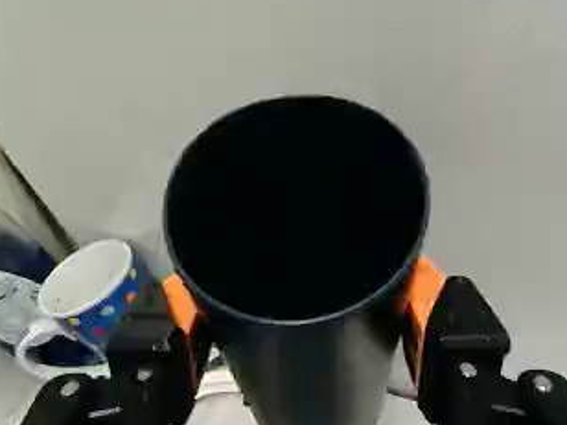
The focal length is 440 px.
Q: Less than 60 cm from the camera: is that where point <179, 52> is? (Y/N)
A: Y
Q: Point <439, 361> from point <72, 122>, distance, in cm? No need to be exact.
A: 31 cm
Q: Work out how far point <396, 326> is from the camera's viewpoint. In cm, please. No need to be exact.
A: 13 cm
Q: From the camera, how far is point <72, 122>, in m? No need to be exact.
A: 0.33 m
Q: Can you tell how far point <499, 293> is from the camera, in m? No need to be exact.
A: 0.26 m
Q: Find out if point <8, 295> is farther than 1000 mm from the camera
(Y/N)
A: N
